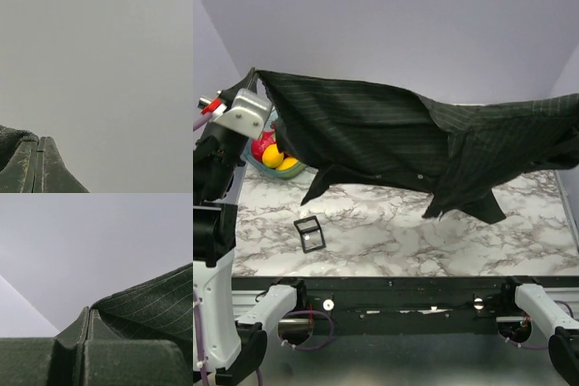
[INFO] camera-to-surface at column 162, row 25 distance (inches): 28
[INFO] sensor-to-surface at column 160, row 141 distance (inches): 31
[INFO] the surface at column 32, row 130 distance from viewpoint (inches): 32
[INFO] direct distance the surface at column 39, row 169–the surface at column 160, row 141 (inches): 28
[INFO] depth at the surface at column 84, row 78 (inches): 30
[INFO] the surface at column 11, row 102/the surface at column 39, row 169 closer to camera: surface at column 39, row 169
